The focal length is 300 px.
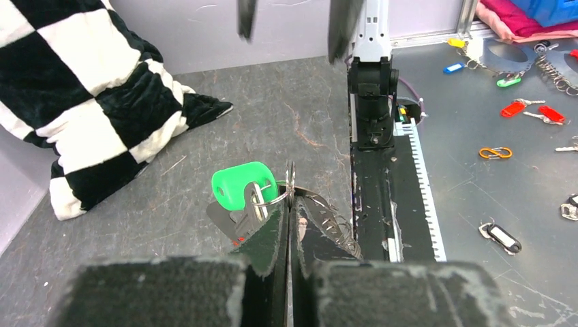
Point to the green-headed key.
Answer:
(242, 184)

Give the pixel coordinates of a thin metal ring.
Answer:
[290,182]

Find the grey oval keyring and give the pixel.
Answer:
(326,216)

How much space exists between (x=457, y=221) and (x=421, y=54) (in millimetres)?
473

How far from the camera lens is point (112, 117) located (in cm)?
57.5

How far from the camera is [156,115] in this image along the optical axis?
24.81 inches

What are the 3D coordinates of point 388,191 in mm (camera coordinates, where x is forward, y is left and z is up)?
(515, -165, -48)

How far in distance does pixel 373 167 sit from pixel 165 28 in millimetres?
718

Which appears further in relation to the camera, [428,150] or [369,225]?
[428,150]

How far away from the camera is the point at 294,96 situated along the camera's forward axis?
735mm

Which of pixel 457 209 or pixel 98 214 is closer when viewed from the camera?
pixel 457 209

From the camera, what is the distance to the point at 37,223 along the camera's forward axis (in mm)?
627

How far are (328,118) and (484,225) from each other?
361mm

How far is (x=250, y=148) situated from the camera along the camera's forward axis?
25.53 inches

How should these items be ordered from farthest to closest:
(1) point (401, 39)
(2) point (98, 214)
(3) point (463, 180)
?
(1) point (401, 39) > (2) point (98, 214) > (3) point (463, 180)

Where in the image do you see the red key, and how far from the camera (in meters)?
[512,109], 0.570 meters

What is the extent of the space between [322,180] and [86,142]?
464 millimetres

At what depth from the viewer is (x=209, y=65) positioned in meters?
0.93

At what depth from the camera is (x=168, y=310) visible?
3.0 cm

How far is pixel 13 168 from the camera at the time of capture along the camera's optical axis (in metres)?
0.65

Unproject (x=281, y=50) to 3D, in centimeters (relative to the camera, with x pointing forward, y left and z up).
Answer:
(87.0, 3.7, 33.7)
